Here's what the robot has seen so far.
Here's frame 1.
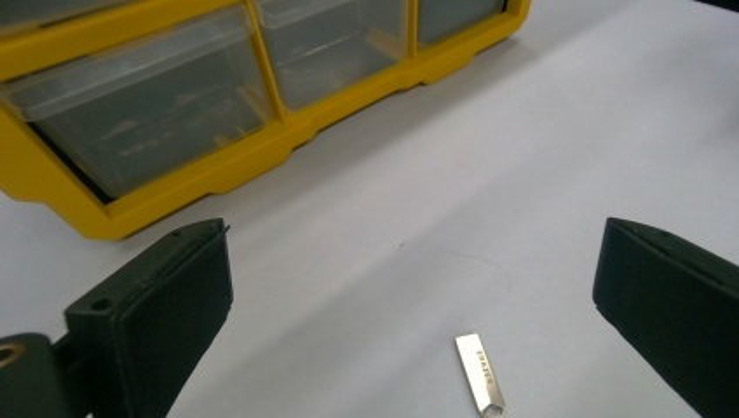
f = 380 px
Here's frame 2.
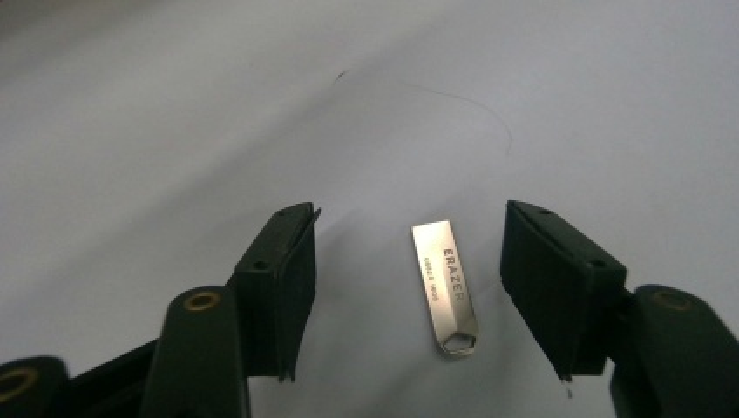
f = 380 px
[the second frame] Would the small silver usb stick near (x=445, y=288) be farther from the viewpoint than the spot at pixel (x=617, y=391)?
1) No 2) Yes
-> 2
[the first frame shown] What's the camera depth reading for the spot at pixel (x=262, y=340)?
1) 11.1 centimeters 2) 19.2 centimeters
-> 2
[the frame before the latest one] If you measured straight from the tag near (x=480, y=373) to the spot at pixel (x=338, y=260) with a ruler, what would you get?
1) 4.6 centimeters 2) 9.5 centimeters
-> 2
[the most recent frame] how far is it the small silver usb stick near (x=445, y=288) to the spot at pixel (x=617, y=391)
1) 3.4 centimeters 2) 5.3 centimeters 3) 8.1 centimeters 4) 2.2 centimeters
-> 2
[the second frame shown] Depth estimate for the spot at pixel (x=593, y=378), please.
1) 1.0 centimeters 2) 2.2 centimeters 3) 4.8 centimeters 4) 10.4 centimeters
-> 4
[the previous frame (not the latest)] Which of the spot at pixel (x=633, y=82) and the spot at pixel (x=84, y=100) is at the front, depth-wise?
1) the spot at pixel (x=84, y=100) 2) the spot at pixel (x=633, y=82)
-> 1
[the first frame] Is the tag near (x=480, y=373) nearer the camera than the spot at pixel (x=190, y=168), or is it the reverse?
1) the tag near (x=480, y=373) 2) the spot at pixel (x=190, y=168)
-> 1
